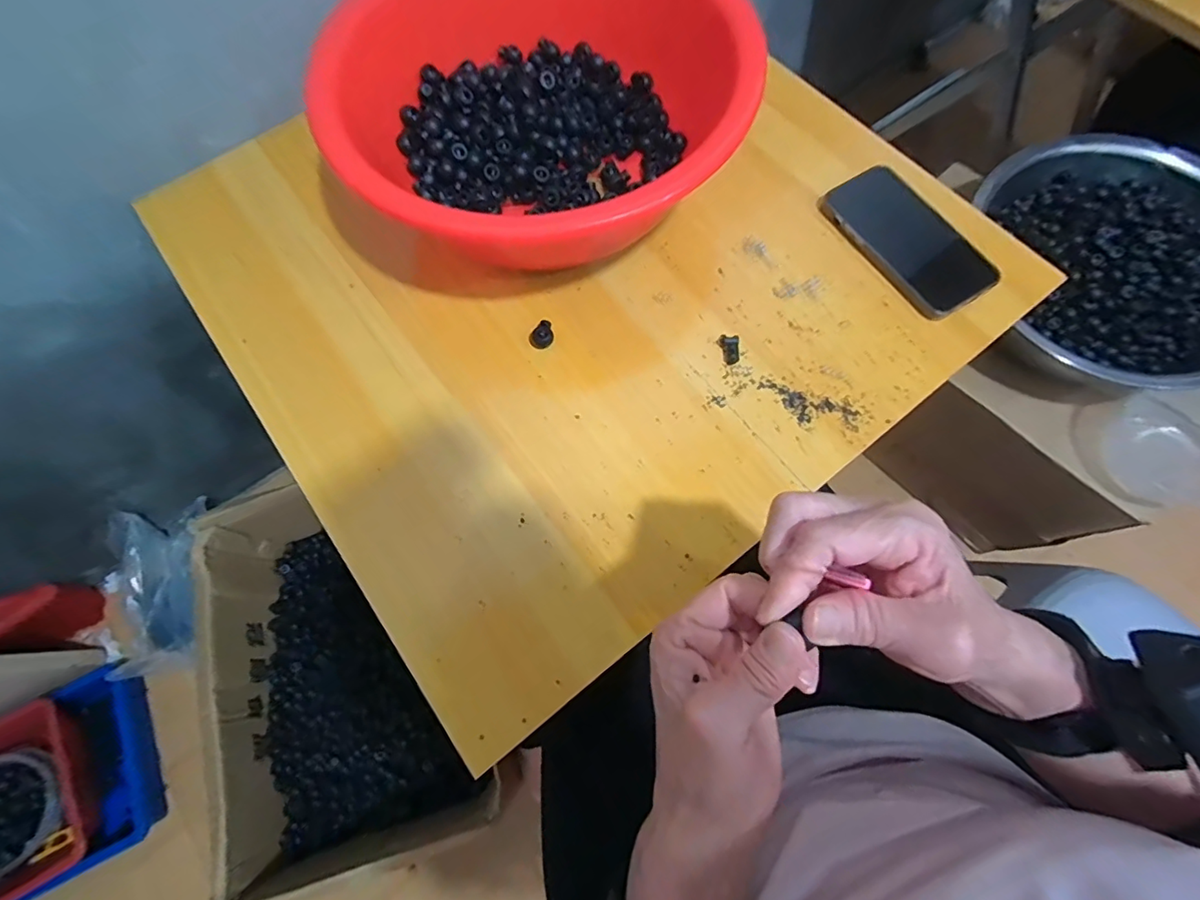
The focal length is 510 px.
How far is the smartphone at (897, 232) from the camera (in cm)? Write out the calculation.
Opposite edges: (848, 180), (970, 302)
Physical size across the line of sight ≈ 14.8 cm
Size in the image = sqrt((970 - 848)^2 + (302 - 180)^2) = 173 px
Distance from the camera = focal length * physical size / size in the image = 510 * 14.8 / 173 = 43.6 cm
